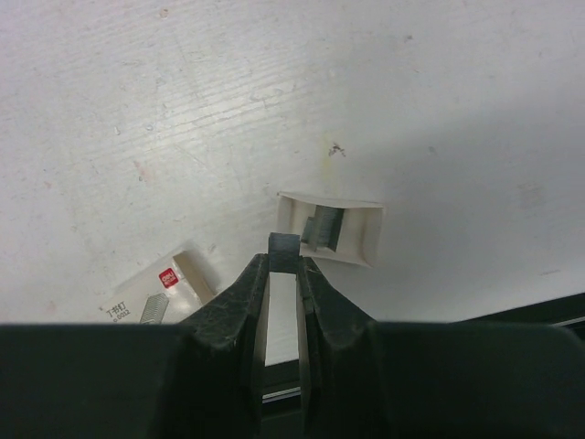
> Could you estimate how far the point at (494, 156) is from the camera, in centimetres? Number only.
17.2
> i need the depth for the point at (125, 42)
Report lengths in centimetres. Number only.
17.5
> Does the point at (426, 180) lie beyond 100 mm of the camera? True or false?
true
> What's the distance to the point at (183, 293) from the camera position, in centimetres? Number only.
18.1
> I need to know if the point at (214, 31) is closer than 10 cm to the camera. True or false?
false
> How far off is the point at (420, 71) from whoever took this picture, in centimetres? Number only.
16.7
